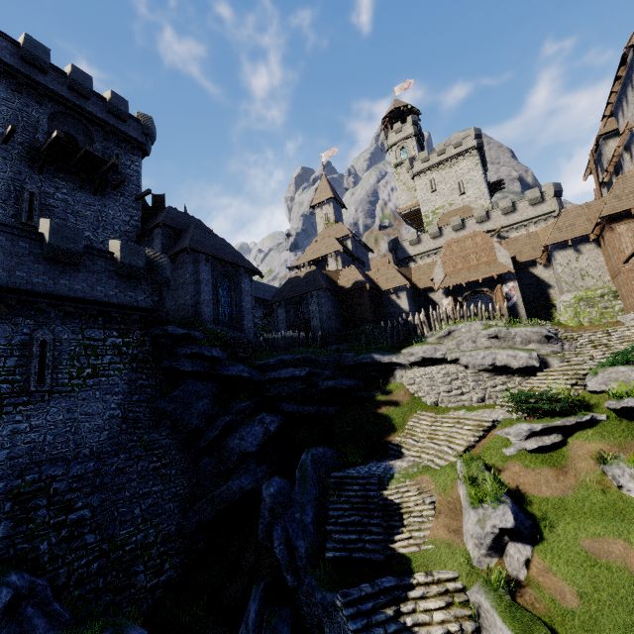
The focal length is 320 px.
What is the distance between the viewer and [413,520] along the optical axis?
40.9ft

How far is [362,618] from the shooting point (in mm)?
9375

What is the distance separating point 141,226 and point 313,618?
27189mm

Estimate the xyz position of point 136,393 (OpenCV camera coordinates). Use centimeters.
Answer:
(-939, 399, 1647)

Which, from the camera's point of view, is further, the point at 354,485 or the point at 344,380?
the point at 344,380

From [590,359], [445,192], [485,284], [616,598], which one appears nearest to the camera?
[616,598]

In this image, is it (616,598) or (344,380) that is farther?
(344,380)

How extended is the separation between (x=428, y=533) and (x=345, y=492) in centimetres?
390

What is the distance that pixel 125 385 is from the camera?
1625 cm

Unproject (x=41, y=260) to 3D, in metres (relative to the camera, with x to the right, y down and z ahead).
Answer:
(-12.24, -2.53, 14.06)

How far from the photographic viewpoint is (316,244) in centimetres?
3972

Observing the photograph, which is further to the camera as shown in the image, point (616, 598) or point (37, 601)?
point (37, 601)

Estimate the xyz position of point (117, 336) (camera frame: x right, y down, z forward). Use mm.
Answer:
(-10350, 1002, 16438)

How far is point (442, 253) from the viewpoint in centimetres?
3000

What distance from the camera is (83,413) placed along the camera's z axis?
14.5m

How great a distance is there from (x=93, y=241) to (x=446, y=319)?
25.9 m

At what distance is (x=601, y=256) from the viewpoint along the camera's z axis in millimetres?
23688

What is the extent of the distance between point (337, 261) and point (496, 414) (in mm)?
23887

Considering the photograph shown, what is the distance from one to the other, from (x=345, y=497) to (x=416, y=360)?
10.6 meters

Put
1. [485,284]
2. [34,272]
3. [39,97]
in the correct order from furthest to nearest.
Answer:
[485,284] > [39,97] > [34,272]

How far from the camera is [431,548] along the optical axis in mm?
11273

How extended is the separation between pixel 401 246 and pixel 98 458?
43.7 m

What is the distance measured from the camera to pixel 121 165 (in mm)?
24406
